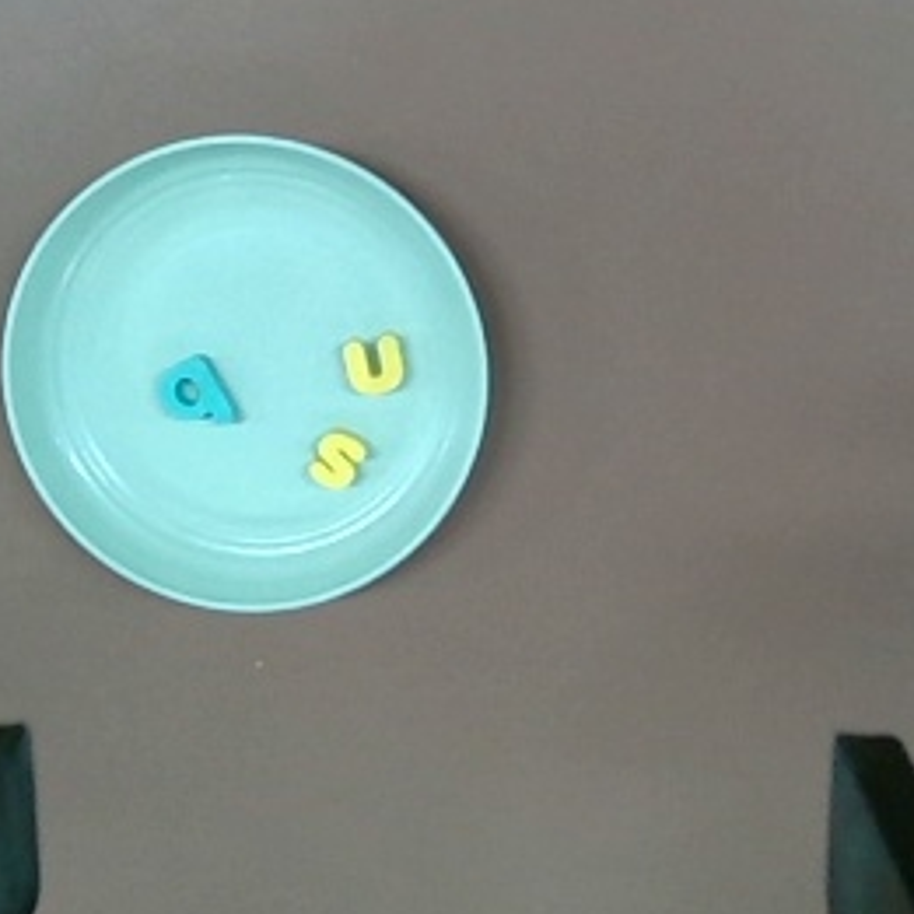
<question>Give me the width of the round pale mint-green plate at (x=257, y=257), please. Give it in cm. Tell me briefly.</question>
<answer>Approximately 19.6 centimetres.</answer>
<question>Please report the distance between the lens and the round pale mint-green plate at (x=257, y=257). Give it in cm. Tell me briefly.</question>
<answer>It's 56.4 centimetres away.</answer>
